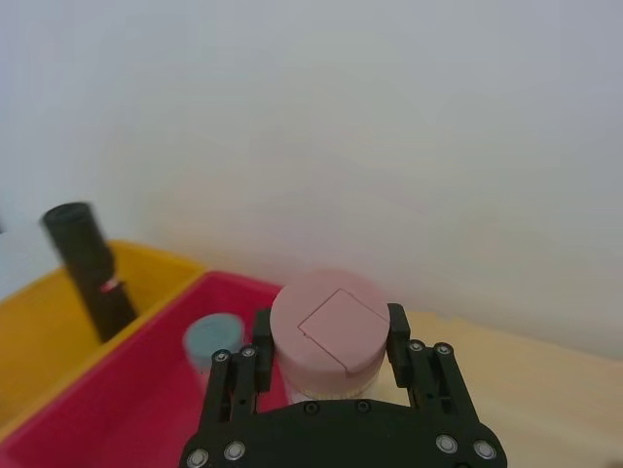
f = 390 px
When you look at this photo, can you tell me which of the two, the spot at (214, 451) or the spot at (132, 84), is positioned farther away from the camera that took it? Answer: spot at (132, 84)
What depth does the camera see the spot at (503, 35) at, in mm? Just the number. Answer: 263
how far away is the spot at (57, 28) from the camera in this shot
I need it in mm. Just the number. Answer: 467
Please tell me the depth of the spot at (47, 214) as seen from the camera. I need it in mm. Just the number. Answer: 383
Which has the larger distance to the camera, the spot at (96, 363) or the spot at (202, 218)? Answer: spot at (202, 218)
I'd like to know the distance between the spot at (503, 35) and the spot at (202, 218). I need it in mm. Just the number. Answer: 386
